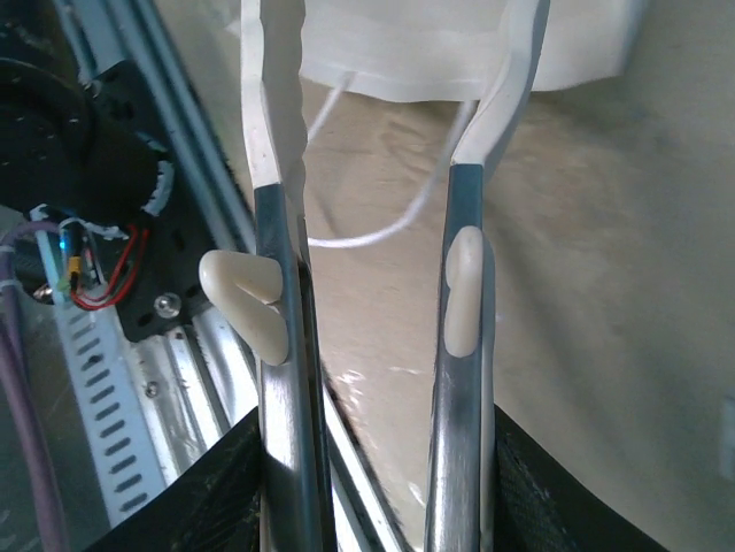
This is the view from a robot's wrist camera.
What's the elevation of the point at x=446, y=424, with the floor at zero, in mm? 156 millimetres
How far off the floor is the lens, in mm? 236 millimetres
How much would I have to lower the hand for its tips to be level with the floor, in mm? 138 millimetres
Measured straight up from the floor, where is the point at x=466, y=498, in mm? 157 millimetres
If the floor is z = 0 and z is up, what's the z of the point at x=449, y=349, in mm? 156 millimetres
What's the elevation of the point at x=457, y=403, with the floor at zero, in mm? 156 millimetres
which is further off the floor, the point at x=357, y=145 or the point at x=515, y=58 the point at x=515, y=58
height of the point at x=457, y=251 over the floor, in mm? 158 millimetres
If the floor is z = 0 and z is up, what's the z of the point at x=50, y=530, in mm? 0 millimetres
